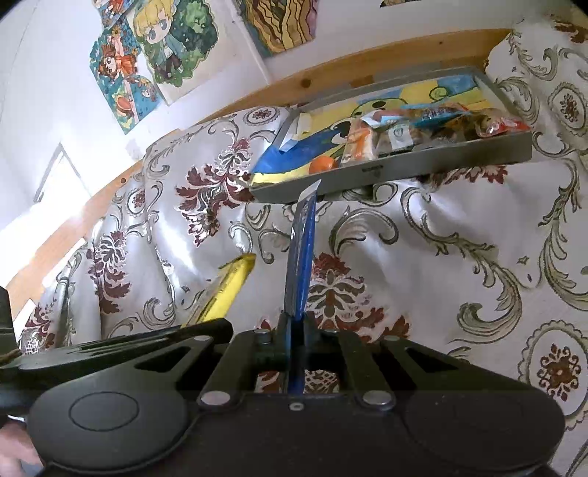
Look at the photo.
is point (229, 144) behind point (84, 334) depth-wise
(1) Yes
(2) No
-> (1)
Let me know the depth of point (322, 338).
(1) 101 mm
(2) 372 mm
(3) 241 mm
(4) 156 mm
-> (1)
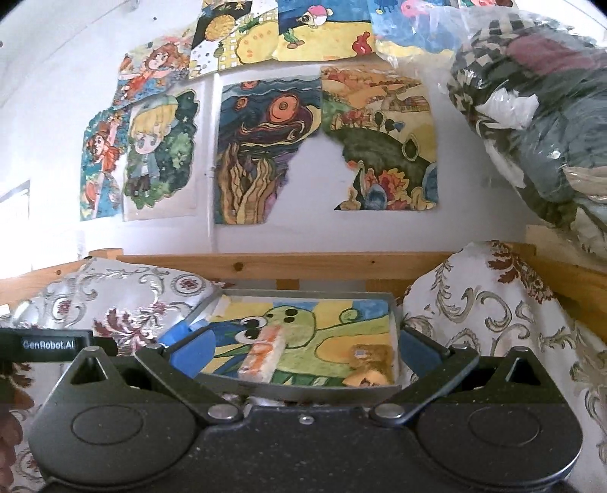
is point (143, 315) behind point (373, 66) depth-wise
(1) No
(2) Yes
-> (1)
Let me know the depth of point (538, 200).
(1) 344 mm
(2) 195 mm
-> (1)
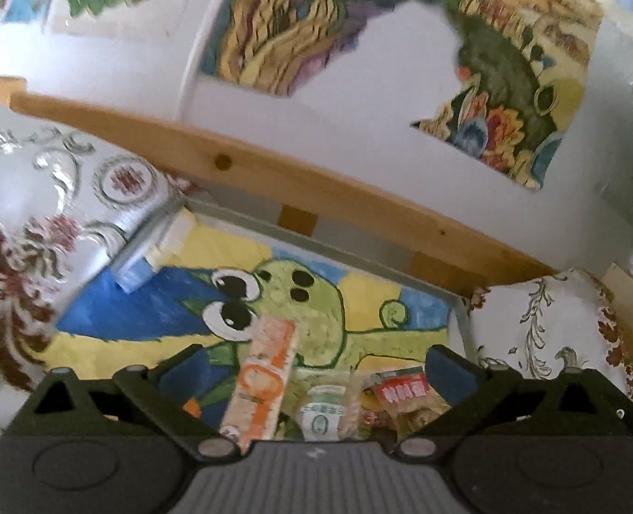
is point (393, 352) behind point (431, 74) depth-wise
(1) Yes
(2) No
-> (2)
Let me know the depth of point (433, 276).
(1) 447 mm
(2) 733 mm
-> (1)
